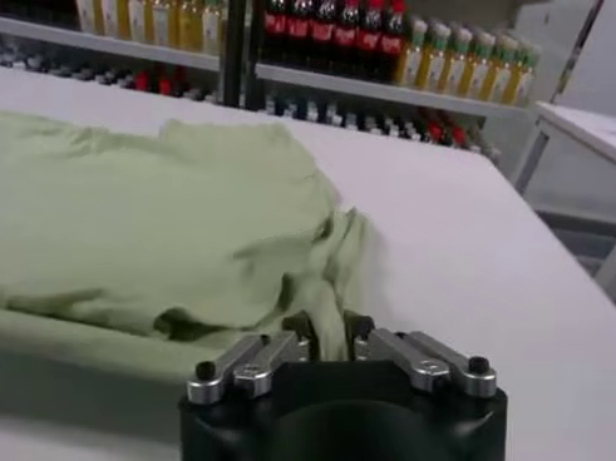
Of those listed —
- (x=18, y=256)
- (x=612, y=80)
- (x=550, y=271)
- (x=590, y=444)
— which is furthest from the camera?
(x=612, y=80)

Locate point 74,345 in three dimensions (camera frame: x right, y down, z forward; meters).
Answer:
(-0.119, 0.059, 0.214)

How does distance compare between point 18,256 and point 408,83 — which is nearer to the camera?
point 18,256

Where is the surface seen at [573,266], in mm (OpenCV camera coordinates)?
(273, 37, 416)

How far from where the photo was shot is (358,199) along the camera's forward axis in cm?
46.2

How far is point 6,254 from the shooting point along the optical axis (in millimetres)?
293

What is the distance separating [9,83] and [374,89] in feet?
3.219

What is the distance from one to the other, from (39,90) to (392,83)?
101.7 centimetres

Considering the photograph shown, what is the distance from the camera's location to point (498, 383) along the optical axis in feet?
0.886

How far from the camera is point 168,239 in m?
0.329

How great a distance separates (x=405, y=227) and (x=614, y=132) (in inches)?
35.99

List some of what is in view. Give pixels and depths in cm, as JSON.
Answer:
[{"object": "shirt", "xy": [100, 213], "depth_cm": 34.7}]

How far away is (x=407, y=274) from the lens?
0.359 metres

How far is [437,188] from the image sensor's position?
20.68 inches

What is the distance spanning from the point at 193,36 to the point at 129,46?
19.1 cm

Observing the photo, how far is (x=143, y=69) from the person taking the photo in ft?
4.815

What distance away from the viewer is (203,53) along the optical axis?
128.4 centimetres

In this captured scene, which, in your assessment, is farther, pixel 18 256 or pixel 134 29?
pixel 134 29
